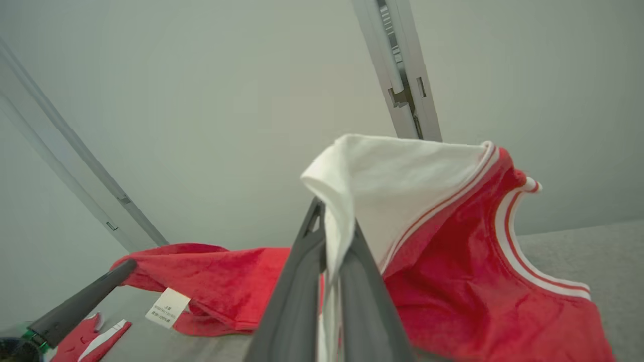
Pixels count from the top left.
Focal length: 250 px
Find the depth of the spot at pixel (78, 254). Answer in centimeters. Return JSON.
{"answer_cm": 72.1}
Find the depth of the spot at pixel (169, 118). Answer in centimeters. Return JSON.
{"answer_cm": 63.2}
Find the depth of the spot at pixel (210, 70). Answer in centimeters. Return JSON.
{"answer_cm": 53.0}
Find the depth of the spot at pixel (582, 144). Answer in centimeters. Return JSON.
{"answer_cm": 37.9}
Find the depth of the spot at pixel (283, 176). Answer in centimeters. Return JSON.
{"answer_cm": 60.9}
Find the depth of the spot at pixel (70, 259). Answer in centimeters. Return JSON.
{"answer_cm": 70.0}
